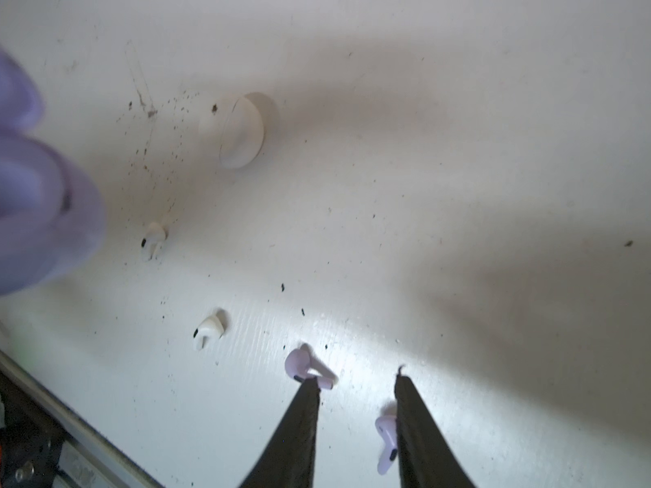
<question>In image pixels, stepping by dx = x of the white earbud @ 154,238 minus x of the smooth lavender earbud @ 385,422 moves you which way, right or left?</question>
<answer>left</answer>
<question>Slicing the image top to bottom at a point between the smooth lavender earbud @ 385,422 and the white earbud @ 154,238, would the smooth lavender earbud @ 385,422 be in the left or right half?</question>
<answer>right</answer>
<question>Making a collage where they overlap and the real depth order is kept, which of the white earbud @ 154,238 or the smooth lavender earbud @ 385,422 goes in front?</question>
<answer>the smooth lavender earbud</answer>
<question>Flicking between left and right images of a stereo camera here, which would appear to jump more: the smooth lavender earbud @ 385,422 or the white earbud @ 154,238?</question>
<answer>the smooth lavender earbud</answer>
